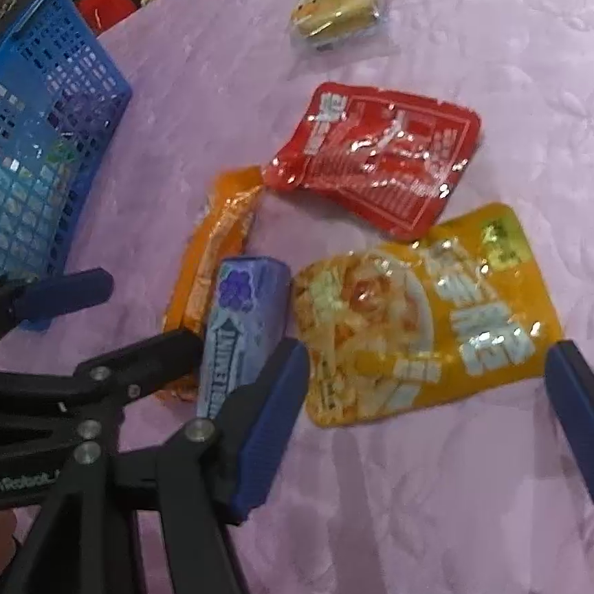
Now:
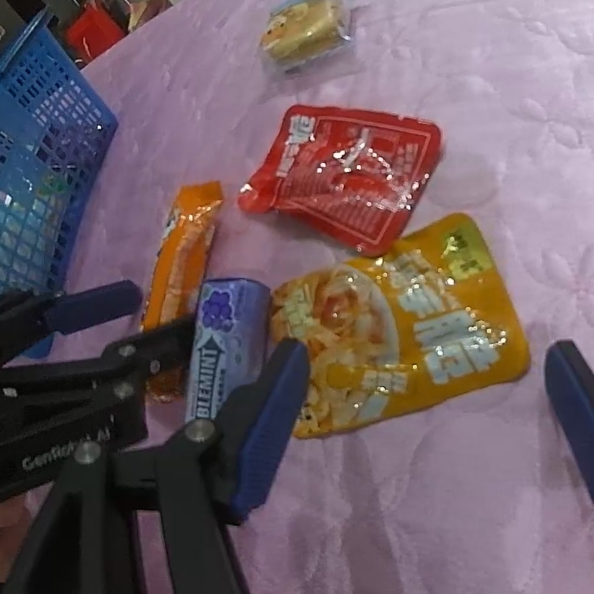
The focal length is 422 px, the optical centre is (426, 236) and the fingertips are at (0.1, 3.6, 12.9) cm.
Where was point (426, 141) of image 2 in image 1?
[465, 128]
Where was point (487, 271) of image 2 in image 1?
[525, 263]
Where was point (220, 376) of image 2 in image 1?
[238, 359]
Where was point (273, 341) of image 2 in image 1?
[296, 324]
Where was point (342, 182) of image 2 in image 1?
[375, 164]
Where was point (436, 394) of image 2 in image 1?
[470, 385]
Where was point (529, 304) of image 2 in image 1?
[566, 297]
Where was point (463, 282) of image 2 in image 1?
[501, 273]
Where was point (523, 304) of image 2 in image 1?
[560, 298]
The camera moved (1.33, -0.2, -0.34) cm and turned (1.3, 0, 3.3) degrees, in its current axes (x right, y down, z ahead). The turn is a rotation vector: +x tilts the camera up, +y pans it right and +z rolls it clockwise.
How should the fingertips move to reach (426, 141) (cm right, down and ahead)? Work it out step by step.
In image 1: (465, 128)
Lens distortion: small
Without the rotation = (465, 128) rotated by (-1.3, 0, -3.3) degrees = (459, 136)
Shift in x = 459 - 426 = 33 px
Pixels from centre = 459 - 426 = 33 px
Depth = (focal length * move right - pixels from centre * move ahead) / shift = (422 * 1.33 - 33 * (-0.34)) / 33 = (561.26 - (-11.22)) / 33 = 572.48 / 33 = 17.3 cm
Right of the camera = (x - centre x) * depth / focal length = (426 - 426) * 17.3 / 422 = 0.0 cm
Down from the camera = (y - centre y) * depth / focal length = (141 - 236) * 17.3 / 422 = -3.9 cm
From the fingertips = (right, down, depth) - fingertips = (0.0, -3.9, 17.3) - (0.1, 3.6, 12.9) = (-0.1, -7.5, 4.4) cm
Between the fingers? no
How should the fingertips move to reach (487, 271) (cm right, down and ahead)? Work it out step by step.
In image 1: (525, 263)
Lens distortion: small
Without the rotation = (525, 263) rotated by (-1.3, 0, -3.3) degrees = (527, 267)
Shift in x = 527 - 487 = 40 px
Pixels from centre = 527 - 426 = 101 px
Depth = (focal length * move right - pixels from centre * move ahead) / shift = (422 * 1.33 - 101 * (-0.34)) / 40 = (561.26 - (-34.34)) / 40 = 595.6 / 40 = 14.9 cm
Right of the camera = (x - centre x) * depth / focal length = (487 - 426) * 14.9 / 422 = 2.2 cm
Down from the camera = (y - centre y) * depth / focal length = (271 - 236) * 14.9 / 422 = 1.2 cm
From the fingertips = (right, down, depth) - fingertips = (2.2, 1.2, 14.9) - (0.1, 3.6, 12.9) = (2.1, -2.4, 2.0) cm
Between the fingers? no
